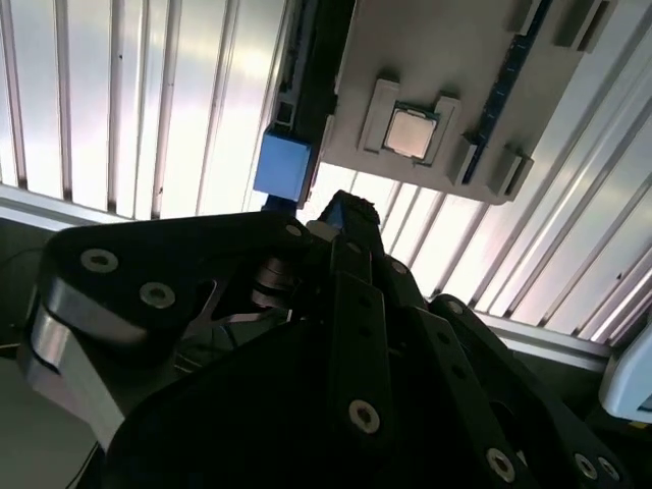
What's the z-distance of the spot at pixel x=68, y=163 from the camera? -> 35.4 cm
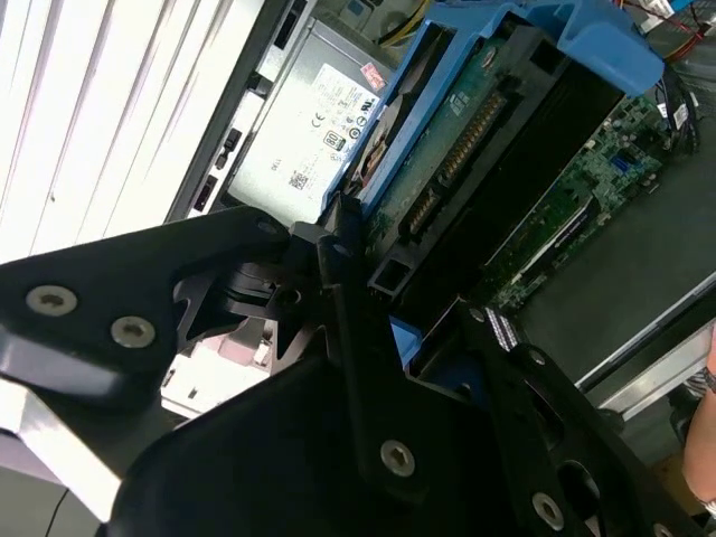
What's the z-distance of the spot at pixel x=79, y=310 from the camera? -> 6.7 cm
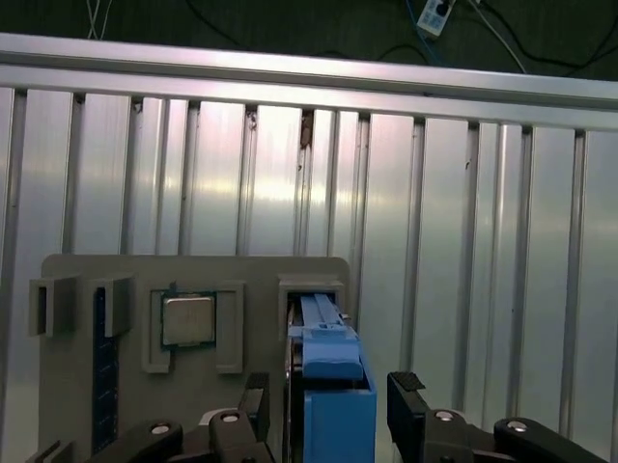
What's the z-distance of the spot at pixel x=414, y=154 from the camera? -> 27.8 cm
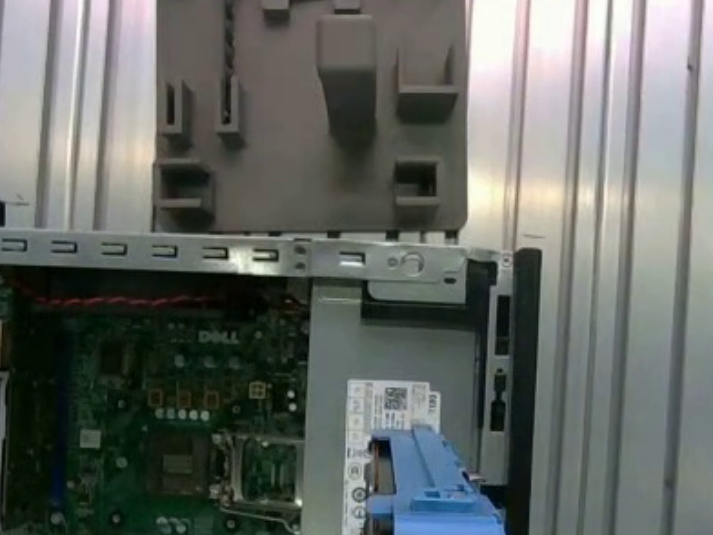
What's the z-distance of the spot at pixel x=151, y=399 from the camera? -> 46.5 cm
